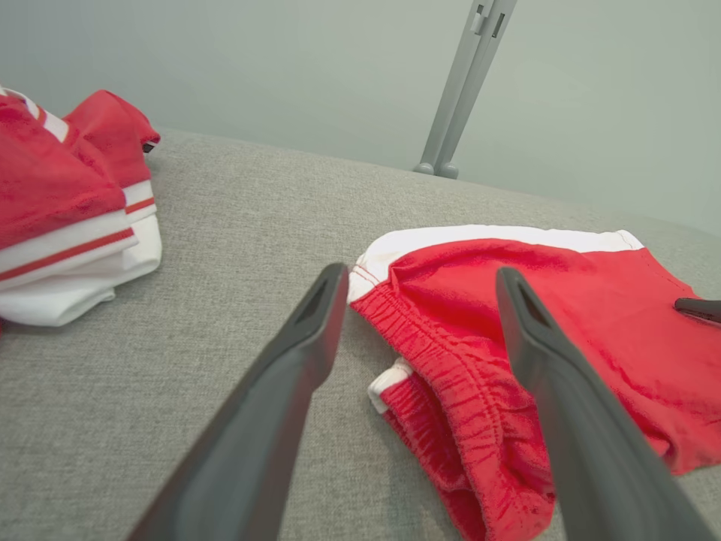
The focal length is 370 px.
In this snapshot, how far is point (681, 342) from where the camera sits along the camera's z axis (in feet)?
0.779

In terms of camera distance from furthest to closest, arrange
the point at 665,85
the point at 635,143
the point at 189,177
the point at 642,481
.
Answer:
the point at 635,143, the point at 665,85, the point at 189,177, the point at 642,481

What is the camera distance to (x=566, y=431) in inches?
2.43

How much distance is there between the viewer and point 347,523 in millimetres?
129

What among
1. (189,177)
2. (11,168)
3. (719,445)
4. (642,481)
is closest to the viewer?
(642,481)

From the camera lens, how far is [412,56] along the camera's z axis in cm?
52.8

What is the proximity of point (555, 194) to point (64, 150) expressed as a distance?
802 mm

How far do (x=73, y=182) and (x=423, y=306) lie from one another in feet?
0.491

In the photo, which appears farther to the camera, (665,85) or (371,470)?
(665,85)

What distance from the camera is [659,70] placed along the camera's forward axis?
0.563 metres

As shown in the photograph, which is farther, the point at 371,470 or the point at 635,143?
the point at 635,143

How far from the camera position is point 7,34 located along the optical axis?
0.475 metres

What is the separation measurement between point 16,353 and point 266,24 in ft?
1.634

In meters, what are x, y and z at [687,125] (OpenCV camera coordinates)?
(0.658, -0.294, 0.639)

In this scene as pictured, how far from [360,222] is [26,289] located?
0.171 metres

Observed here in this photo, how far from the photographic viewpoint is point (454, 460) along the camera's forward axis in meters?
0.133

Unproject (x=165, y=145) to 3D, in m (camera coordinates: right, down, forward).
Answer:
(-0.143, -0.093, 0.282)

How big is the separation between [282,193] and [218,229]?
0.059m

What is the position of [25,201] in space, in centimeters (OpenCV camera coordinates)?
(-11.0, -2.3, 12.8)

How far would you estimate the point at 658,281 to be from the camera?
0.976 feet

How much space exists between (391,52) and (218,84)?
255 mm

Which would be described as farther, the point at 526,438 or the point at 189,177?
the point at 189,177

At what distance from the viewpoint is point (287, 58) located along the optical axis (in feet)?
1.708
